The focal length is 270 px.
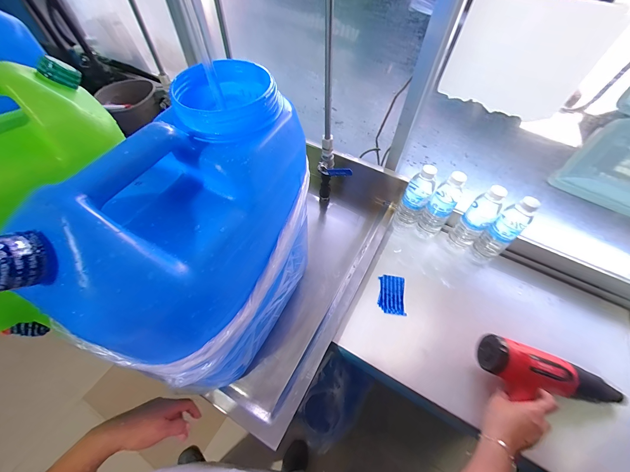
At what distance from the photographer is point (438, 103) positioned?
0.551 metres

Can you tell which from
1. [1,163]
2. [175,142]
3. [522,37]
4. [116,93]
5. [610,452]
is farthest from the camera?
[116,93]

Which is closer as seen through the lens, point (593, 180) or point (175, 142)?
point (175, 142)

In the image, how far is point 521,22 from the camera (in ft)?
1.365

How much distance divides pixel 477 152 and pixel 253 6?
63.6 cm

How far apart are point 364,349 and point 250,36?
82.6cm

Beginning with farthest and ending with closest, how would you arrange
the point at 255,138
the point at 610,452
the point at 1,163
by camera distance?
1. the point at 610,452
2. the point at 1,163
3. the point at 255,138

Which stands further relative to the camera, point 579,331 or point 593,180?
point 579,331

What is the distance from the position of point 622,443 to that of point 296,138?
2.583 feet

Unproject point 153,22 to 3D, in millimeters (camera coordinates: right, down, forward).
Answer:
(-522, -691, 875)

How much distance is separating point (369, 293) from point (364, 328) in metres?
0.083

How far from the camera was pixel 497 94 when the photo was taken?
493mm

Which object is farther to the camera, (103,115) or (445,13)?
(445,13)

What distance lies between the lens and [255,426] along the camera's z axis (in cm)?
46.8

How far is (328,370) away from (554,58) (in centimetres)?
101.4

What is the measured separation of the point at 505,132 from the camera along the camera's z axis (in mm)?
527

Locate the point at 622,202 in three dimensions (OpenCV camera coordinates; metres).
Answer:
(0.582, -0.063, 0.513)

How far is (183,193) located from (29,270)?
135mm

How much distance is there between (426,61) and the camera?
501mm

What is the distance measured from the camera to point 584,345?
584 mm

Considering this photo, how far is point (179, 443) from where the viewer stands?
3.790 ft

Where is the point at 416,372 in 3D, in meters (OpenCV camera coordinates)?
(0.204, 0.274, 0.542)

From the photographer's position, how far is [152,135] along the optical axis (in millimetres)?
241
